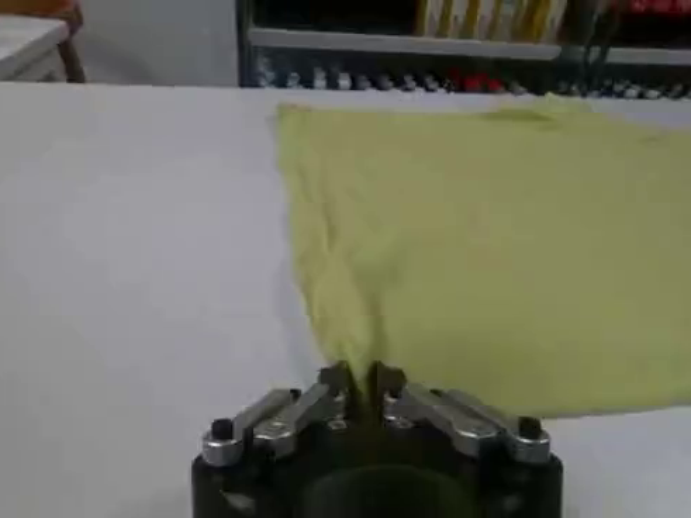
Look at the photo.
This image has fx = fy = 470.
Out of the spot at (444, 186) and the spot at (482, 104), which one is the farther away? Tell me briefly.
Answer: The spot at (482, 104), by depth.
How much distance separates the camera from the spot at (400, 86)? In inches, please. Tell me briefly.
Answer: Approximately 56.2 inches.
Estimate the distance from the camera to the spot at (344, 193). In inches, please. Tell me briefly.
Answer: Somewhere near 15.1 inches.
Can you tell how far the spot at (427, 362) is from the camera? In inches, please. Answer in a sentence.
Answer: Its depth is about 9.6 inches.
Find which of the spot at (234, 45) and the spot at (6, 399) lies farther from the camera. Answer in a sentence.
Answer: The more distant is the spot at (234, 45).
Measure the spot at (344, 193) to the spot at (234, 45), straight line. In inches, please. Tell me briefly.
Answer: Around 61.7 inches, point to point.
